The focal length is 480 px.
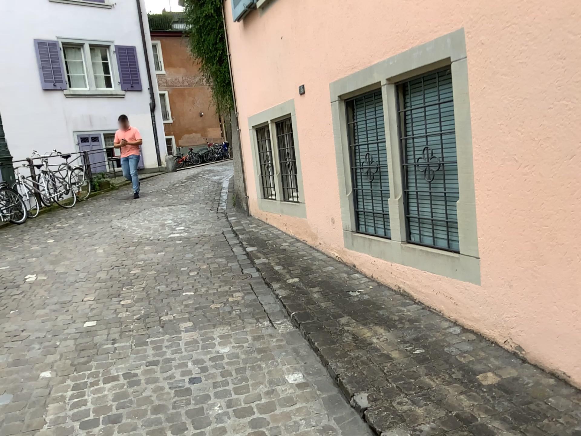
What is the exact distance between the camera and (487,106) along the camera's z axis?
243cm

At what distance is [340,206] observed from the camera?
13.5 feet

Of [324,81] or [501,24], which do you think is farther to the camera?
[324,81]

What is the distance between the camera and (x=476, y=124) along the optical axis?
2.51 meters

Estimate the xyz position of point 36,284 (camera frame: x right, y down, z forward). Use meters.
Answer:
(-2.25, 0.59, 4.35)

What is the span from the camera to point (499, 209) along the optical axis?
2.48 m

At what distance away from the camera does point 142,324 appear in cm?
334

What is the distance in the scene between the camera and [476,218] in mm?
2637

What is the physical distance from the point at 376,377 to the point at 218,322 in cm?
129

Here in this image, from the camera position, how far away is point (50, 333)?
10.7 ft

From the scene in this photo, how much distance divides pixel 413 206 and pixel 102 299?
2.52m

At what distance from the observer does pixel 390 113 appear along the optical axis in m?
3.28

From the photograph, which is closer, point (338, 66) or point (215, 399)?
point (215, 399)

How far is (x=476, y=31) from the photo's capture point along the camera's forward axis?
2434mm

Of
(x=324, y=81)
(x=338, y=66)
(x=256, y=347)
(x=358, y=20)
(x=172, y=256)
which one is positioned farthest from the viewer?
(x=172, y=256)

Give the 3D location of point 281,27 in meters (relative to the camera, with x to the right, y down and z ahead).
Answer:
(-0.04, -1.89, 4.77)

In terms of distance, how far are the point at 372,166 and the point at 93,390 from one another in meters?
2.45

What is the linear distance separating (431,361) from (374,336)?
0.40 meters

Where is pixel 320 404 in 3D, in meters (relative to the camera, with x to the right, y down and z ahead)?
(0.17, 0.90, 2.32)

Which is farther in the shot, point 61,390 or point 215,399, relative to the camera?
point 61,390

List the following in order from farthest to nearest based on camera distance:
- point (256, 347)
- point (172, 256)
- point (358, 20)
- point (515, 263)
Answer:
point (172, 256), point (358, 20), point (256, 347), point (515, 263)

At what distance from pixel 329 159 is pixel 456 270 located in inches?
65.8

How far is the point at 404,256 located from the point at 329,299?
0.61 m
